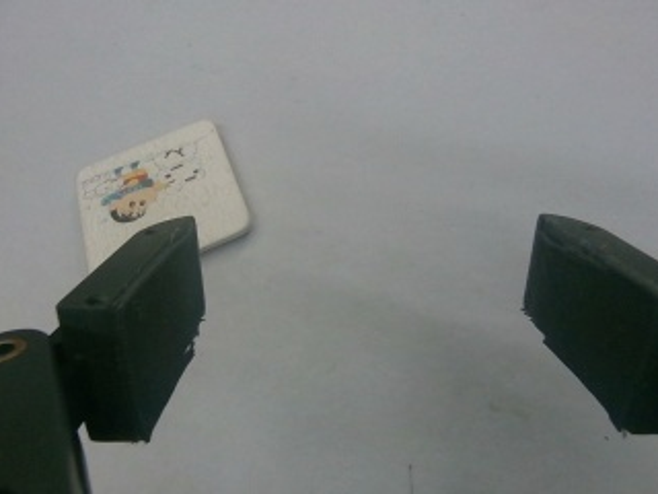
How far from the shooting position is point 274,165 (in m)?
0.169

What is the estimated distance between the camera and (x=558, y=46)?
0.182 m

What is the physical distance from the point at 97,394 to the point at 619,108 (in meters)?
0.187

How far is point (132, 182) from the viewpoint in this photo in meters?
0.168

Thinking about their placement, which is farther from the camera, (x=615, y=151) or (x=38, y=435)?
(x=615, y=151)

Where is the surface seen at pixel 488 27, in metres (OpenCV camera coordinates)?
(0.069, -0.095, 0.193)

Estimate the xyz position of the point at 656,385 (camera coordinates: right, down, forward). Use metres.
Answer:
(0.052, 0.022, 0.069)

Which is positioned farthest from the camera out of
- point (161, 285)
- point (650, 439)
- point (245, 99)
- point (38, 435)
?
point (245, 99)

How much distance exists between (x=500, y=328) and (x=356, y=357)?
43 millimetres

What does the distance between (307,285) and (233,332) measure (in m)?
0.027

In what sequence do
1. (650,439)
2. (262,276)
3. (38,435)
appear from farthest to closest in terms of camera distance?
(262,276) → (650,439) → (38,435)

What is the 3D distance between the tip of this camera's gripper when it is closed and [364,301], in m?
0.028

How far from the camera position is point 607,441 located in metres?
0.112

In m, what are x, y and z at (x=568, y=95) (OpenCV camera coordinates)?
(0.091, -0.058, 0.169)

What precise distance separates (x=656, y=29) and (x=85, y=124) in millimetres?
243

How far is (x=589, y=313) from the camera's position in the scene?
0.080 metres

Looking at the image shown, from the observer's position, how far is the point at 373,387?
12.6cm

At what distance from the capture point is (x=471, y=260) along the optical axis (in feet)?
0.463

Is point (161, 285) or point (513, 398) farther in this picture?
point (513, 398)

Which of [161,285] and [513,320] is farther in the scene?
[513,320]

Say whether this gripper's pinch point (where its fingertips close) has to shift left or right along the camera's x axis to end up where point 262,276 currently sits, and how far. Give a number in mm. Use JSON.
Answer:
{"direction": "left", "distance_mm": 32}

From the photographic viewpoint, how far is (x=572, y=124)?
16.2 centimetres

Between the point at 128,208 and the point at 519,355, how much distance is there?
13.9 centimetres

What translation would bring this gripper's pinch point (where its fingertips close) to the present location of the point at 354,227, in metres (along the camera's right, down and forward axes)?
(-0.001, -0.013, 0.040)

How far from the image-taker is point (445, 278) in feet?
0.456

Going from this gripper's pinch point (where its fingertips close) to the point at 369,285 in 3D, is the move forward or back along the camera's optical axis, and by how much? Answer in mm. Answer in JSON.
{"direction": "forward", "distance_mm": 29}

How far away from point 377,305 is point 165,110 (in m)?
0.127
